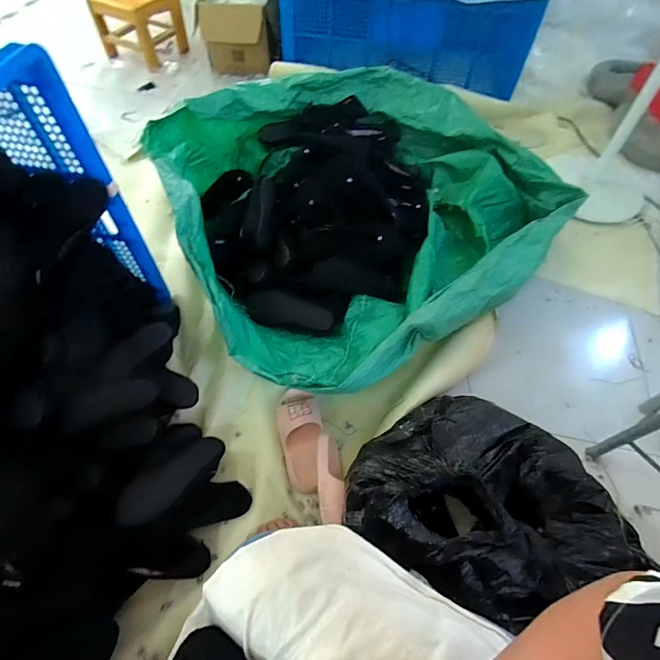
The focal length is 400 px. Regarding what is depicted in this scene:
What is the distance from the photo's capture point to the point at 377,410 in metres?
1.051

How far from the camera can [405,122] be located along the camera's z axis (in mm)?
1388

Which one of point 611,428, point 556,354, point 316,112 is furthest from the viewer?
point 316,112

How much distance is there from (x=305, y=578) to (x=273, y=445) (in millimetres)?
515

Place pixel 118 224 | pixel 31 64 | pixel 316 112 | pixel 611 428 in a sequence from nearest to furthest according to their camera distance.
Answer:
1. pixel 31 64
2. pixel 118 224
3. pixel 611 428
4. pixel 316 112

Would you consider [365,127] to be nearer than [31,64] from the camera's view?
No

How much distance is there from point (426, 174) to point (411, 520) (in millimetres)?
1128

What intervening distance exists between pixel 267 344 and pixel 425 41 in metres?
1.441

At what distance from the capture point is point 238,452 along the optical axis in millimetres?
931

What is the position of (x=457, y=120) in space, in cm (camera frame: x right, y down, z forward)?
(43.2, -70.9, 134.7)

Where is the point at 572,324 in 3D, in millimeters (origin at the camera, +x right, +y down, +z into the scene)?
(723, -17, 1186)

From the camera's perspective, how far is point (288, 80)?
1.342 m

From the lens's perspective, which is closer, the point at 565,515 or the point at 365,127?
the point at 565,515

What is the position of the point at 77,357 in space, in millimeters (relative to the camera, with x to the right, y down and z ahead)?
(-488, 53, 768)

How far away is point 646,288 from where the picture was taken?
4.353ft

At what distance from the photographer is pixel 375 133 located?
1311mm

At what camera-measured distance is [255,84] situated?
131.1cm

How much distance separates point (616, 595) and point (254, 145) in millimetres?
1421

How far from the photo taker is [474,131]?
1.345 meters

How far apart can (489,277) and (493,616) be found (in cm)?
74.5

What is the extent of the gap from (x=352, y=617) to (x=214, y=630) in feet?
0.496

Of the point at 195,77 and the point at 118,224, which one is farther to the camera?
the point at 195,77

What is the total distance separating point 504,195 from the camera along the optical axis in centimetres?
126.1
